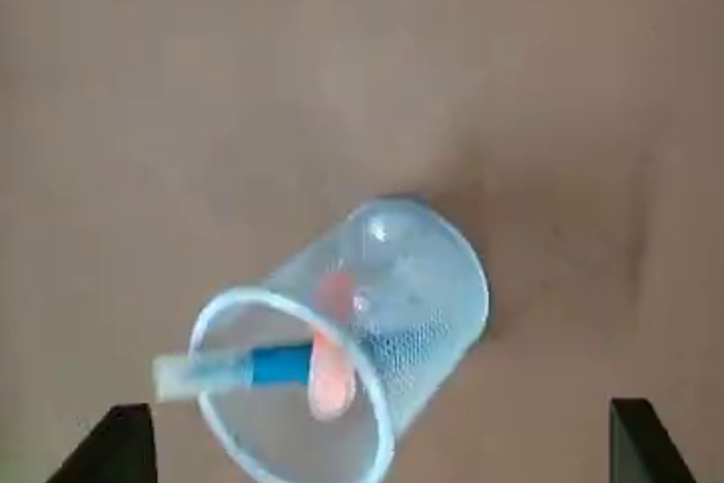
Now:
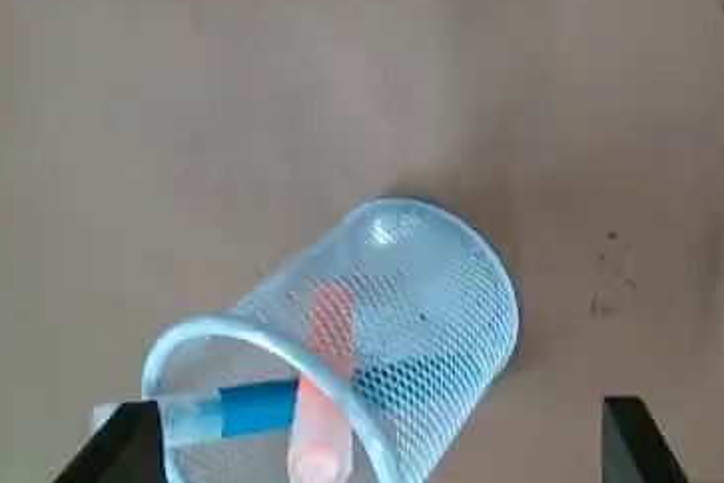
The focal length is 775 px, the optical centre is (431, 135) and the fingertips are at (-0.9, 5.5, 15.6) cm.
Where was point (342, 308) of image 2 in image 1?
[347, 287]
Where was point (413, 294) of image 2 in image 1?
[405, 281]
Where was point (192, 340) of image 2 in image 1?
[230, 307]
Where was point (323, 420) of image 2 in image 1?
[334, 365]
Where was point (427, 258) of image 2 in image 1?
[416, 251]
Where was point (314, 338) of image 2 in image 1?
[325, 306]
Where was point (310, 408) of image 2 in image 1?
[323, 358]
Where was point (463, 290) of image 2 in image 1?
[445, 278]
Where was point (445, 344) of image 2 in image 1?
[430, 321]
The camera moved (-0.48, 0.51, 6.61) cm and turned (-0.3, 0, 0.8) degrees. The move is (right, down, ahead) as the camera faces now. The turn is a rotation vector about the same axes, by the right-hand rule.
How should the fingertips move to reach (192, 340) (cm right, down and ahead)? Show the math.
Same point in image 1: (230, 307)
Lens distortion: small
Without the rotation = (230, 307) rotated by (0.3, 0, -0.8) degrees = (233, 306)
Parallax in x = 233 - 192 = 41 px
Pixels from centre = 233 - 431 = -198 px
Depth = (focal length * move right - pixels from centre * move ahead) / parallax = (775 * (-0.48) - (-198) * 6.61) / 41 = (-372 - (-1308.78)) / 41 = 936.78 / 41 = 22.8 cm
Right of the camera = (x - centre x) * depth / focal length = (192 - 431) * 22.8 / 775 = -7.0 cm
Down from the camera = (y - centre y) * depth / focal length = (340 - 135) * 22.8 / 775 = 6.0 cm
From the fingertips = (right, down, depth) - fingertips = (-7.0, 6.0, 22.8) - (-0.9, 5.5, 15.6) = (-6.1, 0.5, 7.2) cm
Would closing now pinch that exact spot? no
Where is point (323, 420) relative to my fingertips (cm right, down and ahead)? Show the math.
Same point in image 1: (334, 365)
Lens distortion: small
Without the rotation = (334, 365) rotated by (0.3, 0, -0.8) degrees = (337, 362)
Parallax in y = 362 - 420 = -58 px
Pixels from centre = 362 - 135 = 227 px
Depth = (focal length * move down - pixels from centre * move ahead) / parallax = (775 * 0.51 - 227 * 6.61) / (-58) = (395.25 - 1500.47) / (-58) = -1105.22 / (-58) = 19.1 cm
Right of the camera = (x - centre x) * depth / focal length = (323 - 431) * 19.1 / 775 = -2.7 cm
Down from the camera = (y - centre y) * depth / focal length = (420 - 135) * 19.1 / 775 = 7.0 cm
From the fingertips = (right, down, depth) - fingertips = (-2.7, 7.0, 19.1) - (-0.9, 5.5, 15.6) = (-1.8, 1.5, 3.5) cm
Would closing now pinch that exact spot? no
